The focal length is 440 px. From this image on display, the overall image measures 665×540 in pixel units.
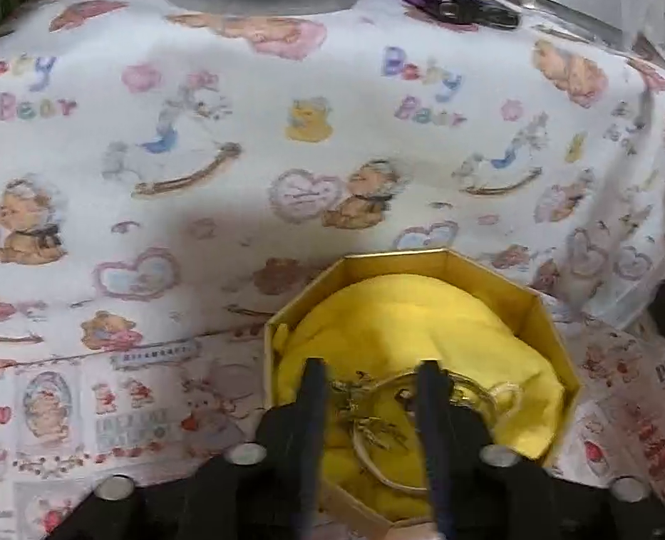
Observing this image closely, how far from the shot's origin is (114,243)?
0.148 meters

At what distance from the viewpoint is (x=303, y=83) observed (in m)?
0.127

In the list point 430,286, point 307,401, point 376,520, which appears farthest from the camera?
point 430,286

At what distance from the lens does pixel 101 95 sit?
110 millimetres

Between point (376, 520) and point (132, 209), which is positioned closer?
point (376, 520)

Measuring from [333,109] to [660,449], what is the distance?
0.246 metres

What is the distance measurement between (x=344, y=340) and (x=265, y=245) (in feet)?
0.168

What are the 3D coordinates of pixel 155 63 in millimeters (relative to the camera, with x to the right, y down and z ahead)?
(-53, -59, 110)

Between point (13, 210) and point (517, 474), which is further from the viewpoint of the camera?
point (13, 210)

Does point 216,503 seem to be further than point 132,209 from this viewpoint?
No

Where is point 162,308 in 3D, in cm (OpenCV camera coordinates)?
(-7.5, 1.7, 18.2)

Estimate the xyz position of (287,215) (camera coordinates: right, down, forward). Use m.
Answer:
(-0.018, -0.021, 0.171)

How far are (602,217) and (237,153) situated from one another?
206 mm

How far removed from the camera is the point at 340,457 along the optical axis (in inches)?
5.80

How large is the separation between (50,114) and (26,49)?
0.082 feet

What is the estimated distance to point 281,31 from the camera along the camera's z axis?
117 mm

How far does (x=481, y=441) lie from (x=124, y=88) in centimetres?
13.1

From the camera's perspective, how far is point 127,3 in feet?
0.404

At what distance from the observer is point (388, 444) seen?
0.156 meters

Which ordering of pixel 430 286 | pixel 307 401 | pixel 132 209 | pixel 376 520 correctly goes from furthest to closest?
1. pixel 430 286
2. pixel 132 209
3. pixel 376 520
4. pixel 307 401

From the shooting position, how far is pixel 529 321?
7.12 inches

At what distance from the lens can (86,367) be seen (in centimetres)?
18.2

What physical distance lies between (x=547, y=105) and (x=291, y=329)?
0.467ft
